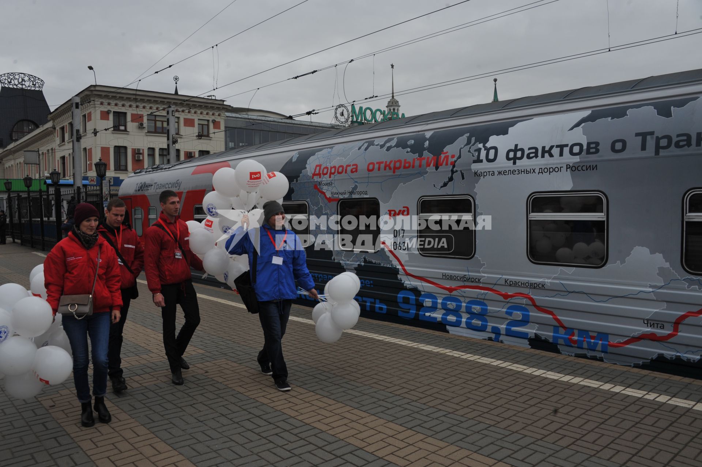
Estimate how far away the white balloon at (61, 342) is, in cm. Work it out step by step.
Edges: (59, 326), (70, 355)
True size ≈ 25.6 cm
Size in the image = sqrt((70 - 59)^2 + (355 - 326)^2) = 31 px
Focal length ≈ 550 px
Distance = focal length * true size / size in the image = 550 * 25.6 / 31 = 454.2 cm
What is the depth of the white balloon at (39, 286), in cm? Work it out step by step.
Edges: (41, 271), (45, 299)
True size ≈ 25.2 cm
Size in the image = sqrt((45 - 41)^2 + (299 - 271)^2) = 28 px
Distance = focal length * true size / size in the image = 550 * 25.2 / 28 = 495.0 cm
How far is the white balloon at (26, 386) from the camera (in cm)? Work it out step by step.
Edges: (4, 384), (44, 384)
True size ≈ 31.1 cm
Size in the image = 44 - 4 = 40 px
Distance = focal length * true size / size in the image = 550 * 31.1 / 40 = 427.6 cm
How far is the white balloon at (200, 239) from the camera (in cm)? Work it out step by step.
Edges: (188, 239), (215, 239)
True size ≈ 30.1 cm
Size in the image = 215 - 188 = 27 px
Distance = focal length * true size / size in the image = 550 * 30.1 / 27 = 613.1 cm
